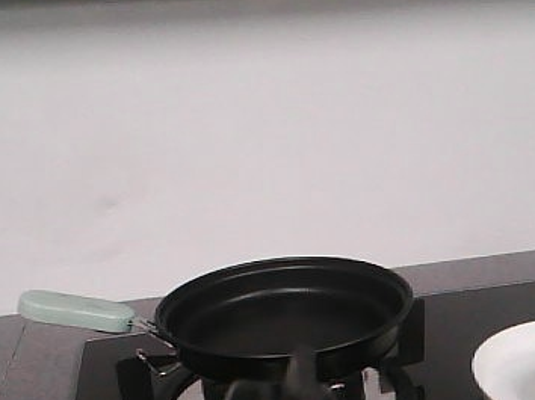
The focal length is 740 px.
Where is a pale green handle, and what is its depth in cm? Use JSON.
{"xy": [61, 308], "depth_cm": 42.2}
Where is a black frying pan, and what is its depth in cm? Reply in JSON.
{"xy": [235, 322], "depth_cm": 52.3}
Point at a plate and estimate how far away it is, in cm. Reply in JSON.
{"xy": [514, 361], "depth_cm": 53.0}
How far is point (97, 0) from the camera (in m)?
0.652
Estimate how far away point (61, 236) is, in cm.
72.2
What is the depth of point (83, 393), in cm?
56.6
